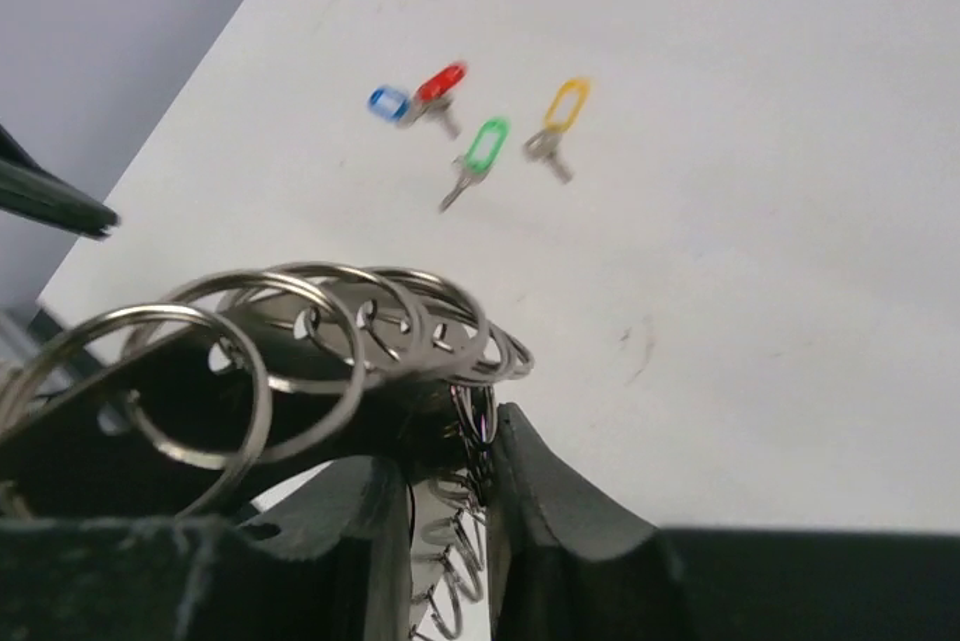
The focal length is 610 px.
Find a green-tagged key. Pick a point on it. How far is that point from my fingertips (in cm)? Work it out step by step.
Where the fingertips would meet: pixel (451, 413), depth ≈ 14.9 cm
Green-tagged key: pixel (478, 160), depth ≈ 48.2 cm
Forward = object depth − fingertip depth = 48.2 − 14.9 = 33.3 cm
Right of the fingertips ≈ 1.9 cm
Down from the fingertips ≈ -16.1 cm
Straight-line distance = √(forward² + right² + down²) = √(33.3² + 1.9² + (-16.1)²) = 37.0 cm
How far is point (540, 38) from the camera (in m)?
0.502
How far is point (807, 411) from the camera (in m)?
0.330
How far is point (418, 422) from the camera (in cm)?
13.6
